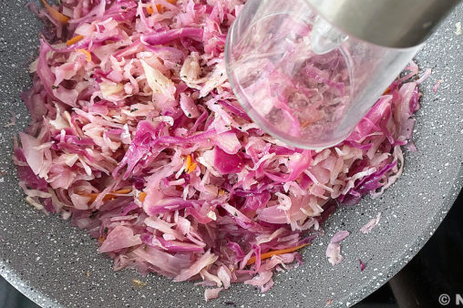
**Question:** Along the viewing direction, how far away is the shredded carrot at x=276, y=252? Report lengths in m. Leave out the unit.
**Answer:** 0.433

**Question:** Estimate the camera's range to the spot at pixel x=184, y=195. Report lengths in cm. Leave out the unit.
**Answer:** 42.9

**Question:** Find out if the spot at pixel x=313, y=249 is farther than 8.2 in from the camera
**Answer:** Yes

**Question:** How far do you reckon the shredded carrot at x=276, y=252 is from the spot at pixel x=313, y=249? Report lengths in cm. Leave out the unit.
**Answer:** 2.1

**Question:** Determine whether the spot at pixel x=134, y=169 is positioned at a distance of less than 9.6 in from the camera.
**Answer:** No

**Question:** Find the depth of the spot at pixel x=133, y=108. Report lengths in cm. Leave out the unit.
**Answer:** 43.5

